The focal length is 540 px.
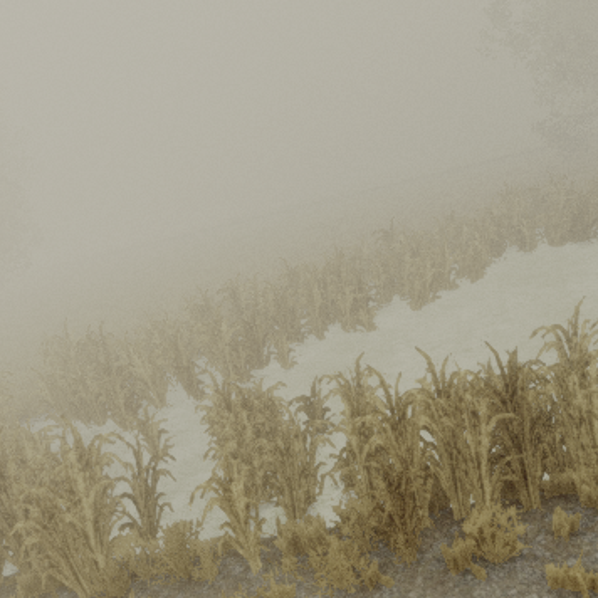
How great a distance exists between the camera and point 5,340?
24740 mm

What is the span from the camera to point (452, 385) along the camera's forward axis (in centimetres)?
626

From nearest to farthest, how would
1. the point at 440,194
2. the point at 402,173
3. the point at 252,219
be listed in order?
the point at 440,194 < the point at 252,219 < the point at 402,173

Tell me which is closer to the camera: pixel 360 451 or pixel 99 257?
pixel 360 451

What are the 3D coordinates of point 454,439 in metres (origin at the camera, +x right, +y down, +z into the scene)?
(1.84, 1.66, 6.08)

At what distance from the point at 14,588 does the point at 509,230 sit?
17.9 m

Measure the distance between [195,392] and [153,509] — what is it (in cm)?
487

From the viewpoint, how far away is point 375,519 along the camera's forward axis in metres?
5.59

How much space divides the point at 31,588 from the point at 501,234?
53.7 feet

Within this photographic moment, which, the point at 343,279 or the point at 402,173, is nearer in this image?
the point at 343,279

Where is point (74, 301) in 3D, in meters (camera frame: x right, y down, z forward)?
(-12.32, 0.33, 30.47)

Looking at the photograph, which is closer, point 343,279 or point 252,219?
point 343,279

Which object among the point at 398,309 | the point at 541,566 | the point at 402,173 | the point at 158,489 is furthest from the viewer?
the point at 402,173

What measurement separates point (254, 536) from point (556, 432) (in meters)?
3.71

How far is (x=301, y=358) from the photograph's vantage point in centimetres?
1440

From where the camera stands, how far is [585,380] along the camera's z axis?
21.1ft

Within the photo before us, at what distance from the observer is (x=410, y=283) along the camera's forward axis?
14.9 metres

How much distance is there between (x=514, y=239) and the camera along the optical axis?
19.5 metres

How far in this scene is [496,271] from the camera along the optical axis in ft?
59.8

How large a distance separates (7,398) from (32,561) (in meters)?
6.31

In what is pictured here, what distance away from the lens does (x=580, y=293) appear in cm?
1472

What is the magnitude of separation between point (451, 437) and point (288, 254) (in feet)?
73.5
